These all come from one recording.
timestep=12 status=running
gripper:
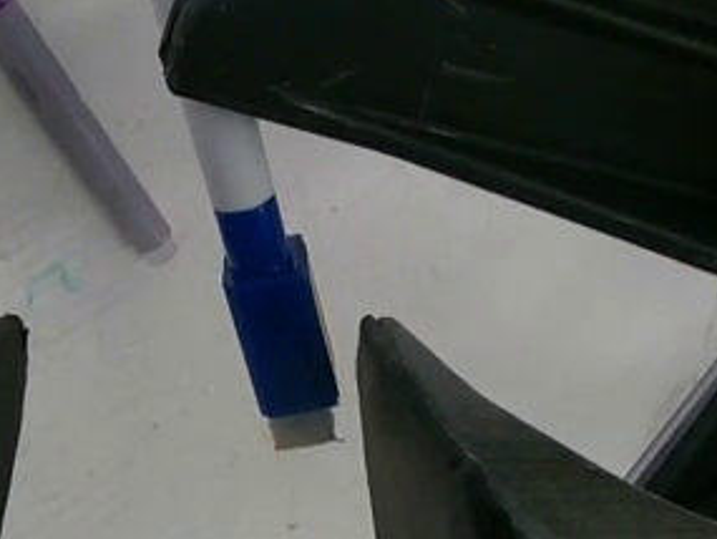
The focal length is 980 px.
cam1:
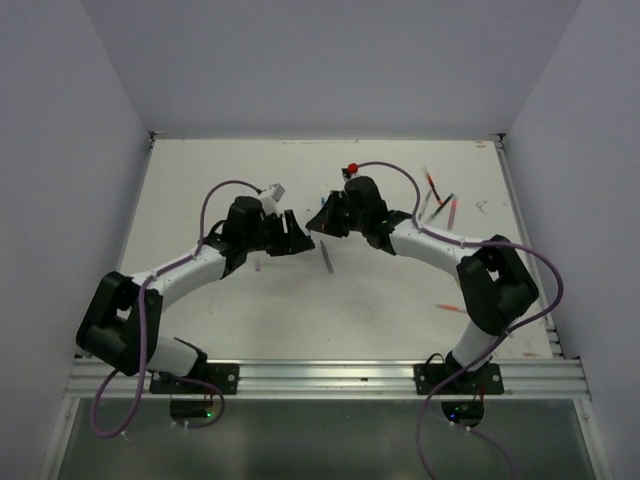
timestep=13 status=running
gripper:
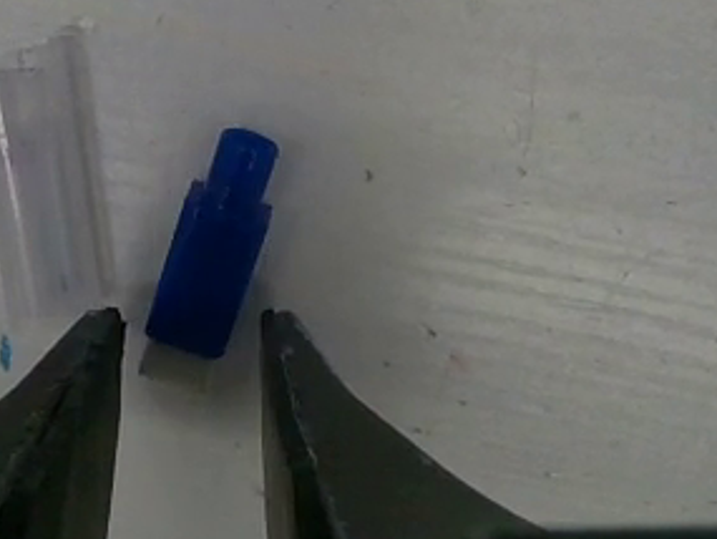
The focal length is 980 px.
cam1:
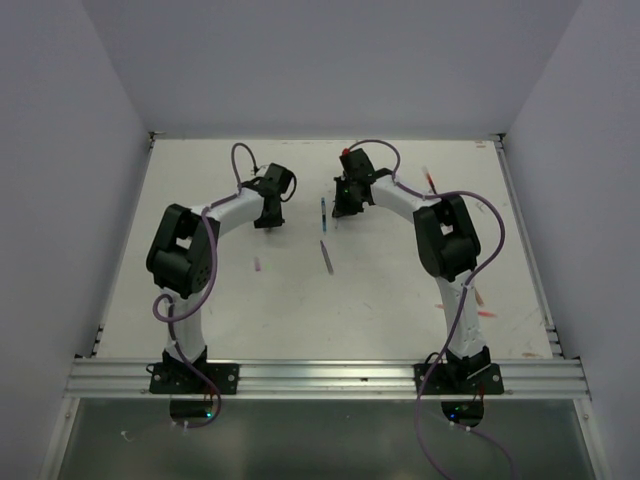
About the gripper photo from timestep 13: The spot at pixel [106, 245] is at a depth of 15.2cm.
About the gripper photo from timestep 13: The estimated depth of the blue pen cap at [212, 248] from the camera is 14.6cm.
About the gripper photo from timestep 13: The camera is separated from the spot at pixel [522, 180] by 15.0cm.
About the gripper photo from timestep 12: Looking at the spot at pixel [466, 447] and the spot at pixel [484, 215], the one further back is the spot at pixel [484, 215].
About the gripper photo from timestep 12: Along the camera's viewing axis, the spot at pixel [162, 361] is 27.5cm out.
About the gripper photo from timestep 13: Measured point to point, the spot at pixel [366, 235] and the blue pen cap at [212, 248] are 2.4cm apart.
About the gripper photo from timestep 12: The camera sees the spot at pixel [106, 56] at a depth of 25.0cm.
